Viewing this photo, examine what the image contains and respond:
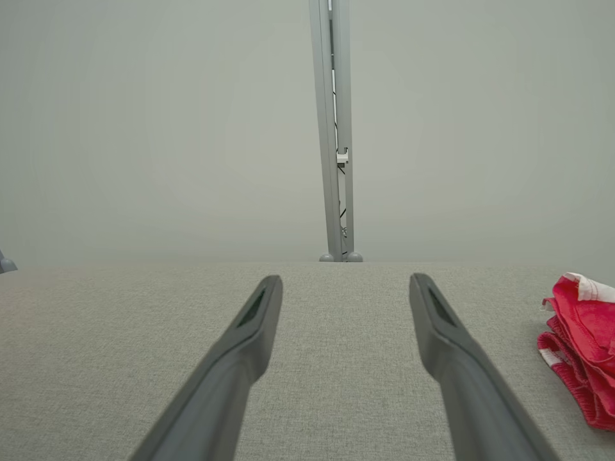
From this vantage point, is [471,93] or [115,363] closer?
[115,363]

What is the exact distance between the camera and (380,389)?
260mm

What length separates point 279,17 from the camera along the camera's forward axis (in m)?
0.643

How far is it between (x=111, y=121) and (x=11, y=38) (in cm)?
25.9

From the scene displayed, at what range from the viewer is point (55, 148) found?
837mm

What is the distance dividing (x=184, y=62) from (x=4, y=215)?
70.0 cm

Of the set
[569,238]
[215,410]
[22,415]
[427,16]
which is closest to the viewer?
[215,410]

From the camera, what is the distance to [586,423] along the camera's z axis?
0.208m

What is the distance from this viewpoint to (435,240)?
757 millimetres

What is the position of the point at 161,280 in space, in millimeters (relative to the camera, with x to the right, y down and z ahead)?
(-222, 77, 503)

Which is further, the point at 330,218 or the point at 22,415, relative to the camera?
the point at 330,218

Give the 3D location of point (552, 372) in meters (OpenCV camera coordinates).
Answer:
(0.223, 0.130, 0.256)

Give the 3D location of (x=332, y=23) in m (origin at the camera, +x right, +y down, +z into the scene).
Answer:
(0.048, -0.399, 0.639)

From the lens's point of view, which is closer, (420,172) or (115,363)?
(115,363)

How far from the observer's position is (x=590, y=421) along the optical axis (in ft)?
0.669

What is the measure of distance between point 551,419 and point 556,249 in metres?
0.640

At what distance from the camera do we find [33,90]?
787 millimetres

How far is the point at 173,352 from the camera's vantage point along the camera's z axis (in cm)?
33.3

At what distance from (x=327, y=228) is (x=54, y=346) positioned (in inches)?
21.87

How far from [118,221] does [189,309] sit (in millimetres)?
607

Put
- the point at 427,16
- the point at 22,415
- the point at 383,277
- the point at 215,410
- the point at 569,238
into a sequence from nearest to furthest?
the point at 215,410 → the point at 22,415 → the point at 383,277 → the point at 427,16 → the point at 569,238

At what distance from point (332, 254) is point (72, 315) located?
21.26 inches

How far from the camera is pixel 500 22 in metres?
0.572
